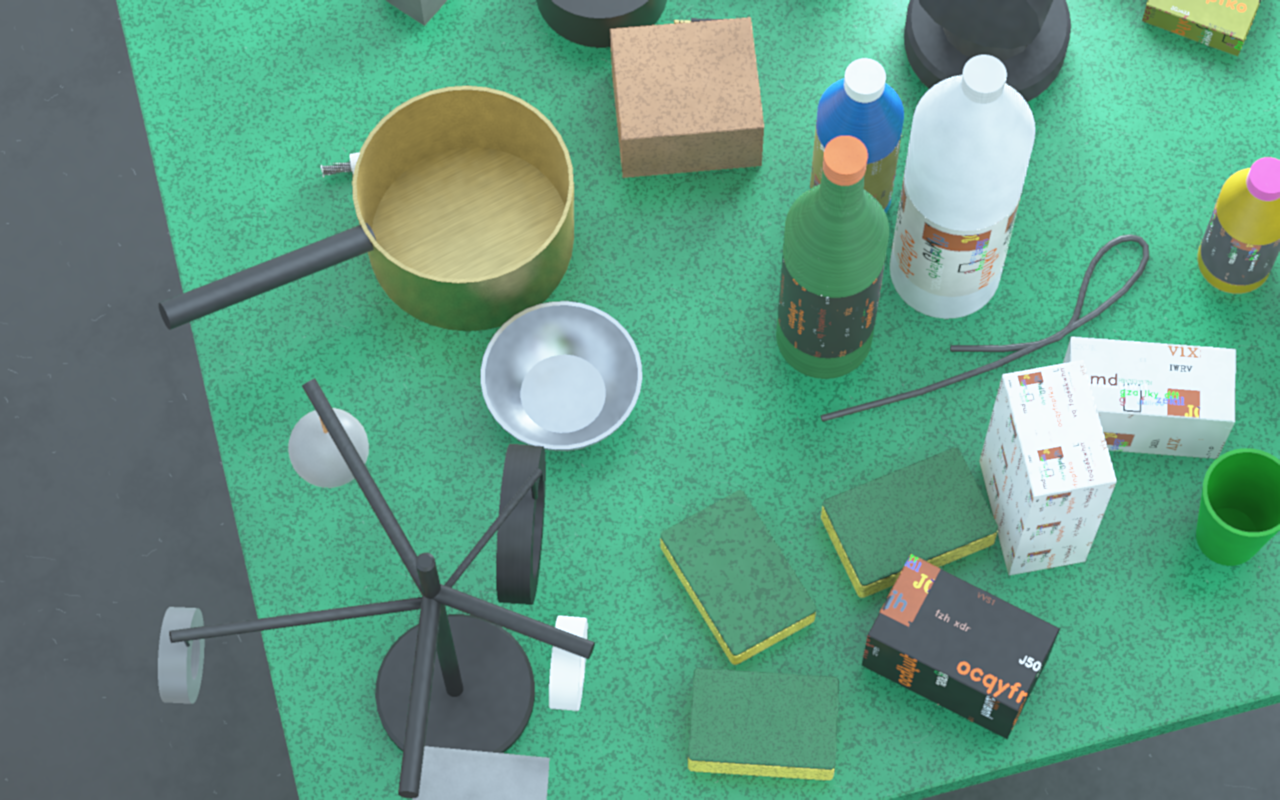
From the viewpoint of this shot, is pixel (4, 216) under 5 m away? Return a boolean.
true

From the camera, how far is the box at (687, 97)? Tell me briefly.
Looks like 2.27 m.

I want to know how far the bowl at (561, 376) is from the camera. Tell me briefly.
2.24 m or so.

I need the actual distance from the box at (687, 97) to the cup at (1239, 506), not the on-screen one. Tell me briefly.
Close to 0.53 m.

